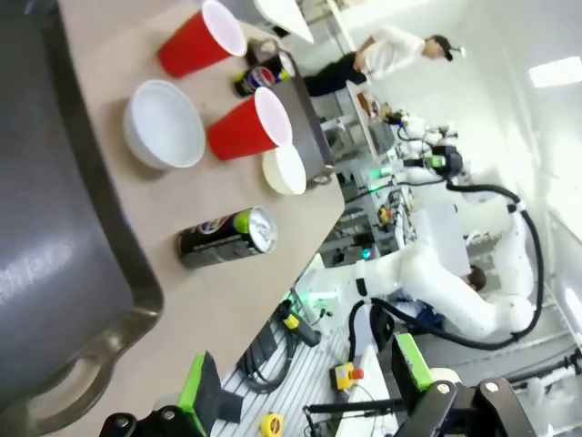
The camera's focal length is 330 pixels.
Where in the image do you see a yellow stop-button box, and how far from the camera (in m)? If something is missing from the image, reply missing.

column 347, row 373, 1.11 m

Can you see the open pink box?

no

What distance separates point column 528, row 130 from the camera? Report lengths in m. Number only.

3.13

